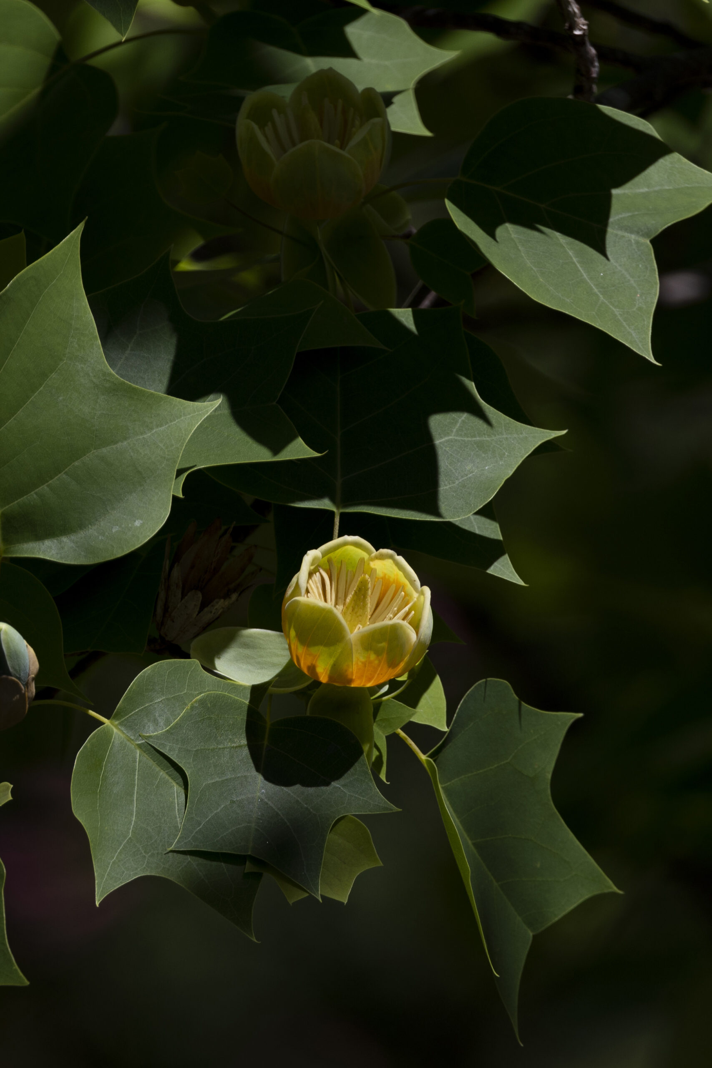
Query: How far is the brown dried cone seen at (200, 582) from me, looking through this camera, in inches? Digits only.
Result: 14
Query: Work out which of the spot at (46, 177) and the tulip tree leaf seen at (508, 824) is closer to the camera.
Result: tulip tree leaf seen at (508, 824)
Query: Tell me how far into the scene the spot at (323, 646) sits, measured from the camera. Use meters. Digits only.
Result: 0.30
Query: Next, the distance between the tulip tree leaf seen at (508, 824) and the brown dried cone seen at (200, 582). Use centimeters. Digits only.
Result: 13
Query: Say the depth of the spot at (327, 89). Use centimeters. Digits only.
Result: 38
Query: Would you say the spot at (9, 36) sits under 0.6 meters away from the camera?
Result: yes
